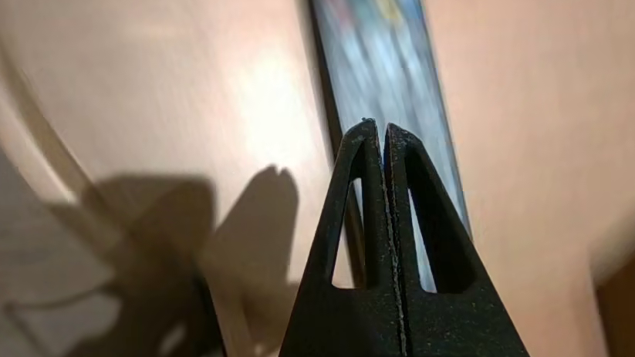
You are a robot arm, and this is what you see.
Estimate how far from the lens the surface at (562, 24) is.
23.0 centimetres
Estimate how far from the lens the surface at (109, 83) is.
20.4 centimetres
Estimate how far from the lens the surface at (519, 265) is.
23.0 centimetres
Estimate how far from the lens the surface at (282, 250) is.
21.3 centimetres
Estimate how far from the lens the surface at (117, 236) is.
20.1 centimetres
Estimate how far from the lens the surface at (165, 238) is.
20.6 centimetres
